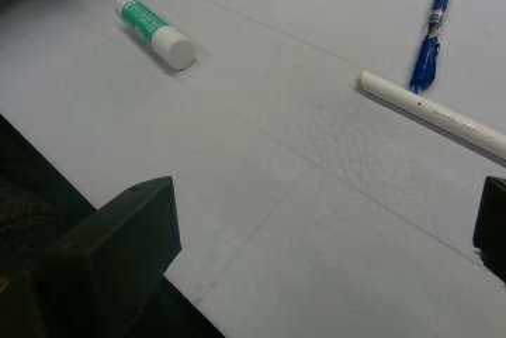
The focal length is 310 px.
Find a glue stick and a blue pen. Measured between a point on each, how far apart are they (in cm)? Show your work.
Glue stick: pixel (172, 47), depth: about 23.7 cm
Blue pen: pixel (425, 68), depth: about 22.4 cm
Offset across the image: about 19.3 cm
Depth offset = 23.7 - 22.4 = 1.3 cm
Straight-line distance = sqrt(offset across the image^2 + depth offset^2) = sqrt(19.3^2 + 1.3^2) = 19.3 cm
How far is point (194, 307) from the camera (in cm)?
16.8
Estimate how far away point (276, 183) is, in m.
0.198
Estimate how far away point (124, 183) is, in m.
0.208
